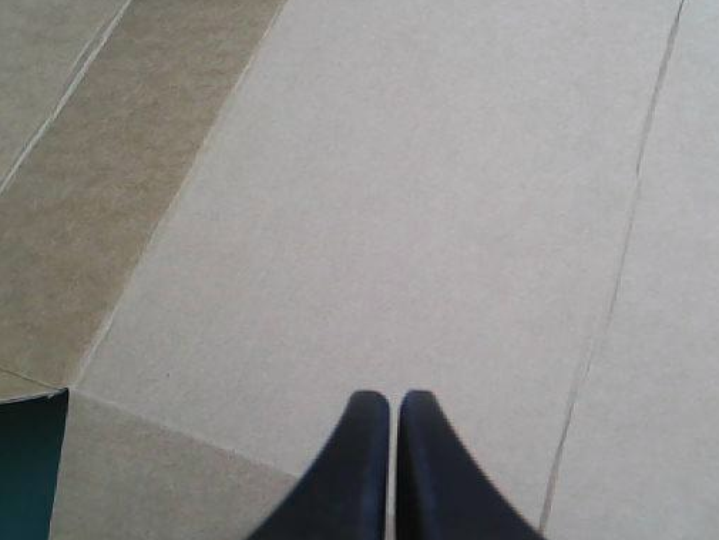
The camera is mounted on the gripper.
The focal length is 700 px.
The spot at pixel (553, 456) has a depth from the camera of 26.3cm.
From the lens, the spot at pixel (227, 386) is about 28.3cm away.
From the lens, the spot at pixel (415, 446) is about 9.8cm away.
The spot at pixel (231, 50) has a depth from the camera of 35.5cm.
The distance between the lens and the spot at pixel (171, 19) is 36.7cm.
